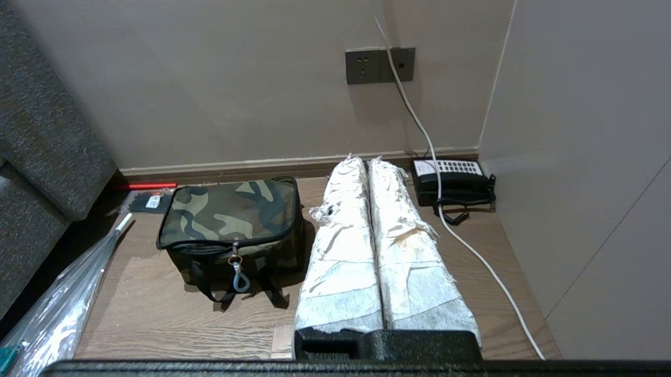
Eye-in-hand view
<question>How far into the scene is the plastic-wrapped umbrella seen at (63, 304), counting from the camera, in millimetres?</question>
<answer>822 millimetres.</answer>
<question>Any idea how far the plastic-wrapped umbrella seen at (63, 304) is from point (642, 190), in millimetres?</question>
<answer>~1196 millimetres</answer>
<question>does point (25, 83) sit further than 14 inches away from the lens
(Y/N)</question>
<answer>Y.</answer>
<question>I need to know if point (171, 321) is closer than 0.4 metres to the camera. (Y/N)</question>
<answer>N.</answer>
